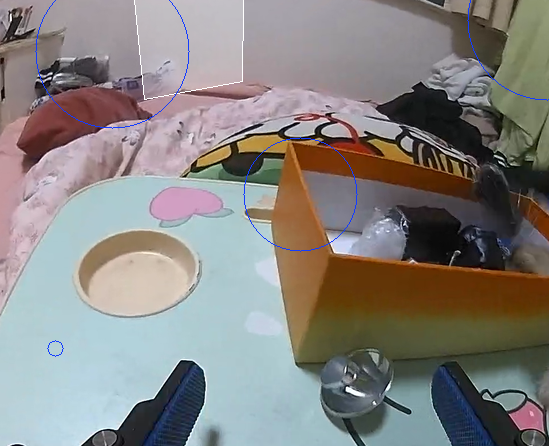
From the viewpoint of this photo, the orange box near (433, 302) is 14.6 centimeters away.
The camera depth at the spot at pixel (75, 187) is 43.4 centimeters.
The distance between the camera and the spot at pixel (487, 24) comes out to 100.7 centimeters.
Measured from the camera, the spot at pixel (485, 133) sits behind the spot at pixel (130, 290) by 95.5 centimeters.
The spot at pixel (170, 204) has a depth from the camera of 25.7 centimeters.
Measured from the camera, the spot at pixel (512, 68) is 92.4 centimeters away.
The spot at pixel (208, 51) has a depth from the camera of 118.4 centimeters.
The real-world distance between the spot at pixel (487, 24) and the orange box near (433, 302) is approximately 138.0 centimeters.
